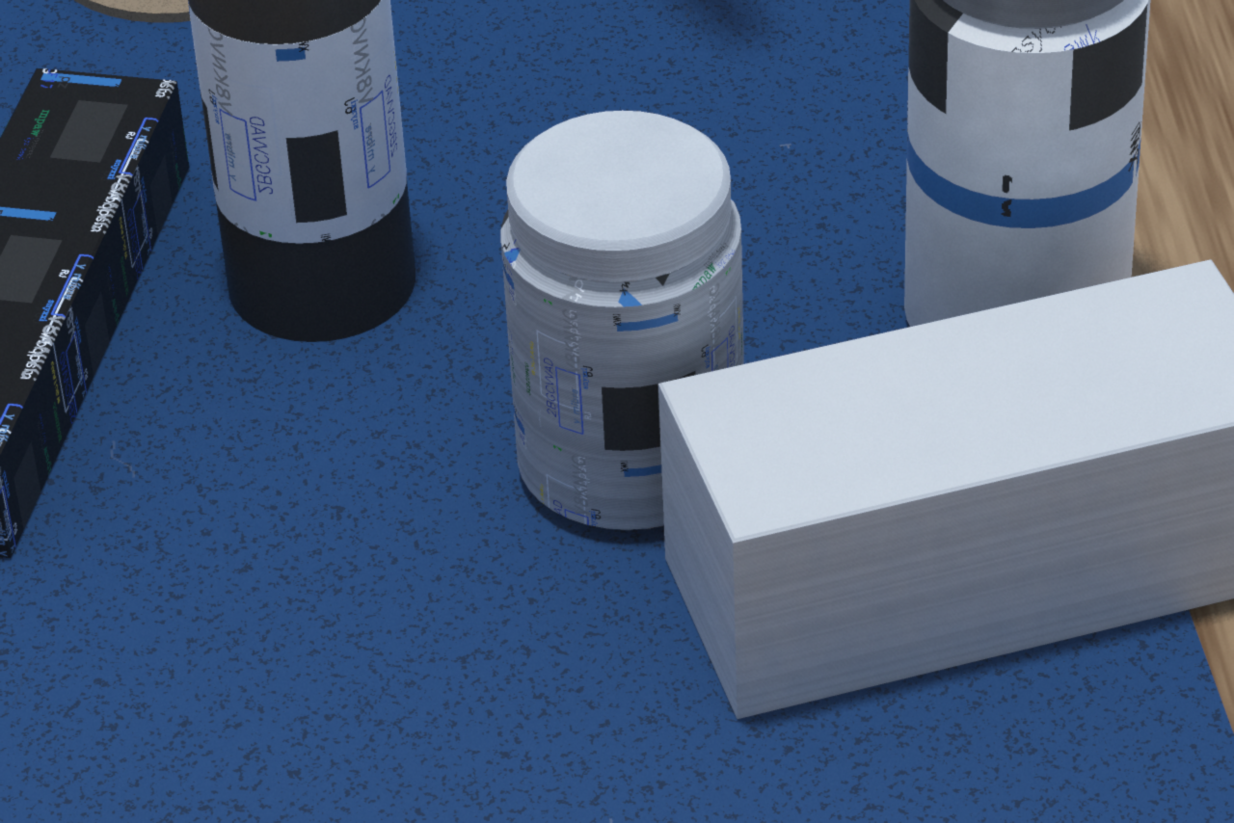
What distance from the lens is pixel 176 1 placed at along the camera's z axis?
131.2 cm

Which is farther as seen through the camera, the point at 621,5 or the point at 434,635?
the point at 621,5

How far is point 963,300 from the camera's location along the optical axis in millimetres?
1131

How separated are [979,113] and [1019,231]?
4.3 cm

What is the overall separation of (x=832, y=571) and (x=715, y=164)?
0.402 feet

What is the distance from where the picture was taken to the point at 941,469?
1.021 meters

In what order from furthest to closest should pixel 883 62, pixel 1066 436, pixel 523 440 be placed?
pixel 883 62
pixel 523 440
pixel 1066 436

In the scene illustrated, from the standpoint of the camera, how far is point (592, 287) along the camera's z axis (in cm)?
104.5

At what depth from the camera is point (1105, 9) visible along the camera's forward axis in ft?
3.489

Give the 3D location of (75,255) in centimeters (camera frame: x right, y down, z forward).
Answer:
(-16.6, -4.8, 115.6)

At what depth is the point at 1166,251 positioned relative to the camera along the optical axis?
47.17 inches

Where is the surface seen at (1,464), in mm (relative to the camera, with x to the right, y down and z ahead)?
(-179, 16, 1092)

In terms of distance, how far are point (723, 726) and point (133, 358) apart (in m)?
0.245

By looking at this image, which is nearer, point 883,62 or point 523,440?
point 523,440

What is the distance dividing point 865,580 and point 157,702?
0.204 meters

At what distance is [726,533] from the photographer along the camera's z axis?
1.009 m

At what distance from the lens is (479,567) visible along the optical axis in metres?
1.100
